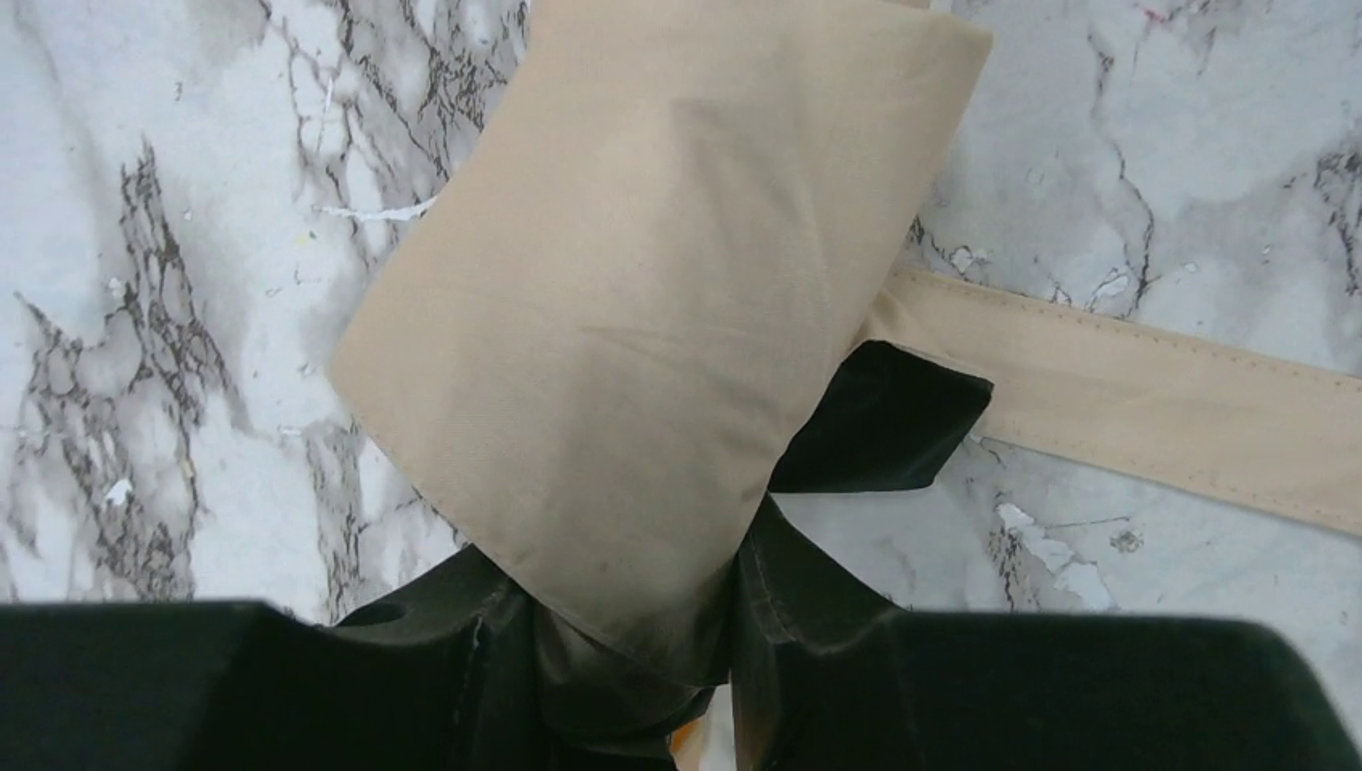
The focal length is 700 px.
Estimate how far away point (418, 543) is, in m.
0.175
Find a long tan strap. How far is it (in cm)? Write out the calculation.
Pixel: (1147, 402)
Edge pixels: (1102, 466), (1137, 325)
Size in the image = √((1137 - 1102)² + (466 - 325)²) = 145 px
Physical size ≈ 3.0 cm
Distance = focal length × physical size / size in the image = 700 × 3.0 / 145 = 14.5 cm
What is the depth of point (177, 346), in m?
0.178
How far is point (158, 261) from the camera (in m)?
0.176
